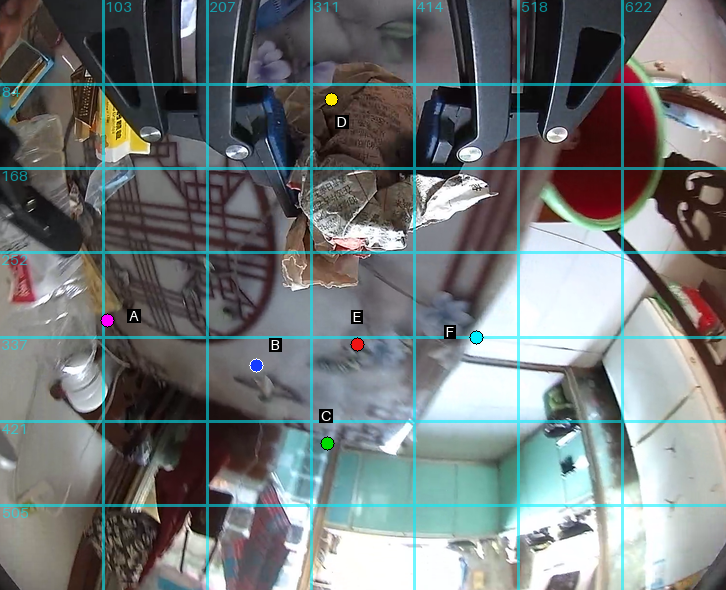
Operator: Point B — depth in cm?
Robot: 45cm
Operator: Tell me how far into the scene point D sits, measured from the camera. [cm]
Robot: 9cm
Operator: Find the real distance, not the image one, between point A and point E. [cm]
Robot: 56cm
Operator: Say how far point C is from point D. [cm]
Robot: 117cm
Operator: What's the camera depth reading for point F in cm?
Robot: 137cm
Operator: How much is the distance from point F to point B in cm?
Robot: 117cm
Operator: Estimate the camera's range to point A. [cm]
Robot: 48cm
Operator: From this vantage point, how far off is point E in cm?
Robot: 38cm
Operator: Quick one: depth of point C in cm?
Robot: 106cm
